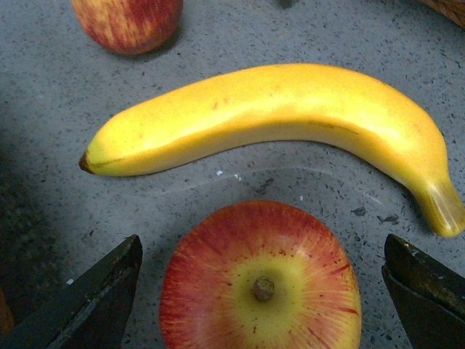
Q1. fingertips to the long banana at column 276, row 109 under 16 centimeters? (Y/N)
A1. Y

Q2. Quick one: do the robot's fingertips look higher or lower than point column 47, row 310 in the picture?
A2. higher

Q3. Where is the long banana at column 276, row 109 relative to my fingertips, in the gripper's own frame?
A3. 1.3 centimeters right, 2.7 centimeters up and 6.4 centimeters forward

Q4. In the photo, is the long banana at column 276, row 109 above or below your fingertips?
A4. above

